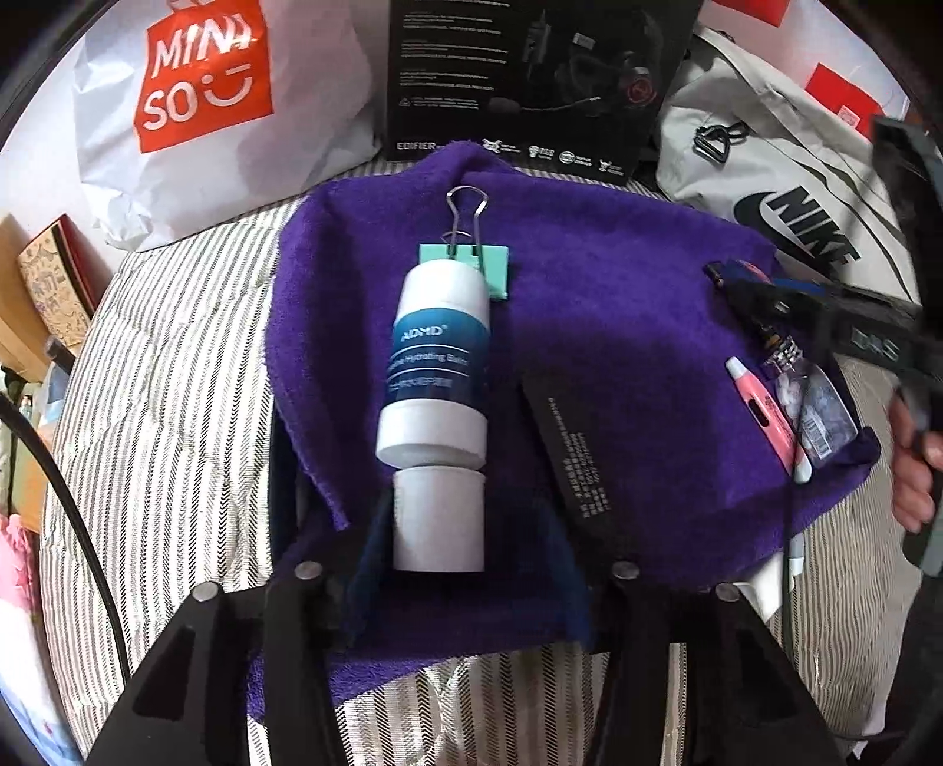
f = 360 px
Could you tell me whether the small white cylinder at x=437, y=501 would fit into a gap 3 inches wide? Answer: yep
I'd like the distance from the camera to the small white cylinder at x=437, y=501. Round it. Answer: 4 inches.
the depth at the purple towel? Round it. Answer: Around 7 inches.
